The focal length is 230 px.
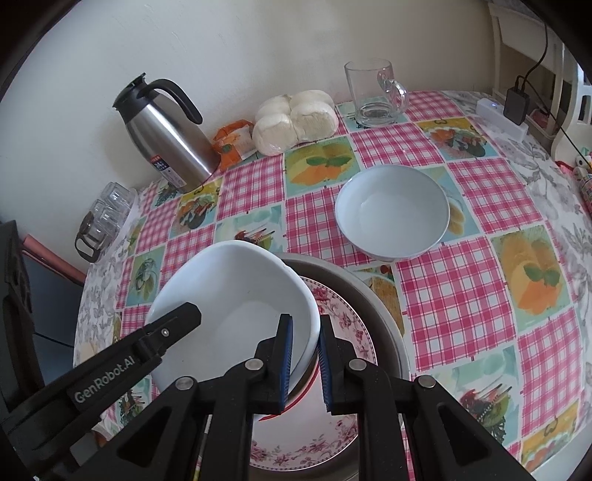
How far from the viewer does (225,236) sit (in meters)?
0.333

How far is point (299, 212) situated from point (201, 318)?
20.2cm

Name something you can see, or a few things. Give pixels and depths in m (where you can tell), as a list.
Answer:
- steel thermos jug (166, 137): 0.324 m
- metal basin (384, 314): 0.160 m
- floral plate (333, 307): 0.188 m
- glass mug (373, 92)
- large white bowl (236, 303): 0.165 m

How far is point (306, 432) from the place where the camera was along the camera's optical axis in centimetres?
15.5

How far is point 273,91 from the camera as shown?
408 millimetres

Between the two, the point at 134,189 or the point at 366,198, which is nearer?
the point at 366,198

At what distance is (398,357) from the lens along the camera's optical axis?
14.5cm

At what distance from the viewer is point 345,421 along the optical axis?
5.77 inches

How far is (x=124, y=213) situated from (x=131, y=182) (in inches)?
5.55

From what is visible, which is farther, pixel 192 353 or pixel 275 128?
pixel 275 128

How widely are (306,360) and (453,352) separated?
0.551ft

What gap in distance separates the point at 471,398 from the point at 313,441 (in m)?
0.157

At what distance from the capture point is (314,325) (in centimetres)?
10.7

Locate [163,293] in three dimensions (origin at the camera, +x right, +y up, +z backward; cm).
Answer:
(-9.6, -2.3, -13.8)

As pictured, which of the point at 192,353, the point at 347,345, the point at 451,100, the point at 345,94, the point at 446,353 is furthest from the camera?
the point at 345,94

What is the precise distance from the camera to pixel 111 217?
461 millimetres

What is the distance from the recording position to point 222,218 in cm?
35.2

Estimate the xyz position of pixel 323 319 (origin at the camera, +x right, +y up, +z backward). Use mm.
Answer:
(12, -30, -114)
